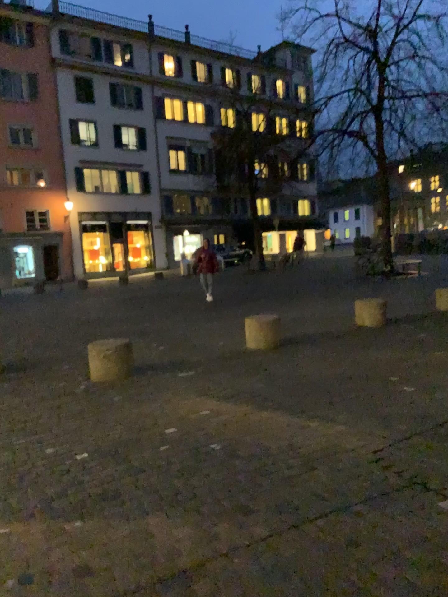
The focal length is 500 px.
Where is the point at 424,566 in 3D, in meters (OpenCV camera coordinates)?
(0.80, 1.09, 1.98)

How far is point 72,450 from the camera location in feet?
11.5

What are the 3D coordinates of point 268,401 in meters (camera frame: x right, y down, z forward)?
(0.40, 0.97, 4.39)

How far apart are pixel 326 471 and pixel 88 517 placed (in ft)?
4.47

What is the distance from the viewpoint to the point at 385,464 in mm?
2998

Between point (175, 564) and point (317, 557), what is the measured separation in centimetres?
60

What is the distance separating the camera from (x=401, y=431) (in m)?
3.51

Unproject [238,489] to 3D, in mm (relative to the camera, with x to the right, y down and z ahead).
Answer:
(83, 1091, 2736)

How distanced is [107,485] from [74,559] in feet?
2.31

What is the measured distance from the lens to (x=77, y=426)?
13.1ft

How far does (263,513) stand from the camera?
2.47 meters

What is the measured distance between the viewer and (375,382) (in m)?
4.78

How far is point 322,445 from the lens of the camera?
10.9ft

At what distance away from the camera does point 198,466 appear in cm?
307

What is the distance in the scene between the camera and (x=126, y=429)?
12.6ft
